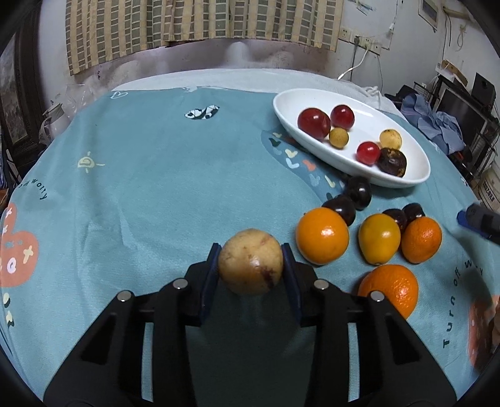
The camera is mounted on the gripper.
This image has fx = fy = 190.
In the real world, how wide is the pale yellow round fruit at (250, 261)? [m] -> About 0.036 m.
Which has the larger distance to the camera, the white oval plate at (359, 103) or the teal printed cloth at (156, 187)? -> The white oval plate.
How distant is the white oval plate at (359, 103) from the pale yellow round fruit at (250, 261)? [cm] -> Around 37.6 cm.
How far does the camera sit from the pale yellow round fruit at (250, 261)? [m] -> It's 0.098 m away.
